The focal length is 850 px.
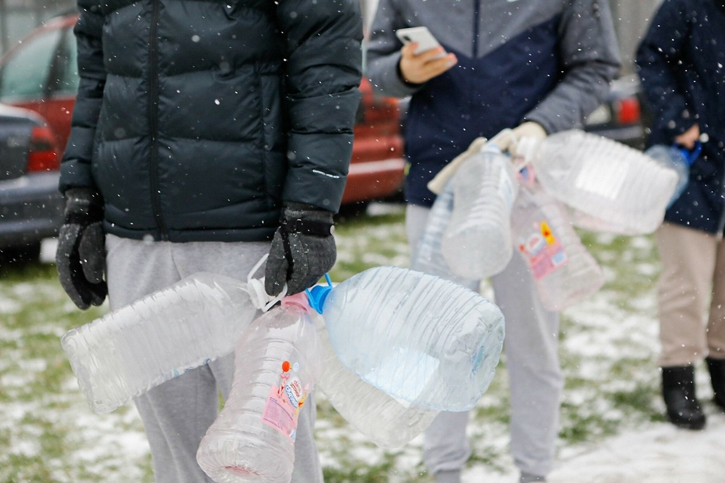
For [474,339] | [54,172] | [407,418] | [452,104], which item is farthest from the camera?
[54,172]

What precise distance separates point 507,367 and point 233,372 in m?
1.16

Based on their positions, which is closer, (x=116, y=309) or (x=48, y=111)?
(x=116, y=309)

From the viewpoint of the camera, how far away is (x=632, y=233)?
284 centimetres

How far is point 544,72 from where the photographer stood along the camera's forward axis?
9.12 feet

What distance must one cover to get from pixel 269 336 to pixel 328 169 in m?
0.40

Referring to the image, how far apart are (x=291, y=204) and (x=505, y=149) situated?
0.95m

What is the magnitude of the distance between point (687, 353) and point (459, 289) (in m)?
2.12

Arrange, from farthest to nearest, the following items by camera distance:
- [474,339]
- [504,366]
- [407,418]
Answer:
1. [504,366]
2. [407,418]
3. [474,339]

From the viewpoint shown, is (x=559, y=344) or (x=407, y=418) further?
(x=559, y=344)

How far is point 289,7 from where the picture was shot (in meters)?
1.90

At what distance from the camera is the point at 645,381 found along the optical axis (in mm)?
4176

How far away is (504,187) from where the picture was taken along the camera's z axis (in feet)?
8.25

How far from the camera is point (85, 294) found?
2264 millimetres

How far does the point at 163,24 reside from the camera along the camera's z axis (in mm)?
1941

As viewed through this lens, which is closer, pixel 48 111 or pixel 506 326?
pixel 506 326

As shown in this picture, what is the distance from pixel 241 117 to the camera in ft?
6.43

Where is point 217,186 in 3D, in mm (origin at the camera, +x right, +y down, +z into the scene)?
(-339, -130, 1993)

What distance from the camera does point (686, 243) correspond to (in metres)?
3.55

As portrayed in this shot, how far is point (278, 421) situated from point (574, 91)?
1563 mm

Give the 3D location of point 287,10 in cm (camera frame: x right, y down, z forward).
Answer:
(-17, -52, 191)

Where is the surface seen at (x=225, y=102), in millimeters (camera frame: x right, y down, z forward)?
(-315, -319, 1951)

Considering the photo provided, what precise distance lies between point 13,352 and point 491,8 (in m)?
3.43
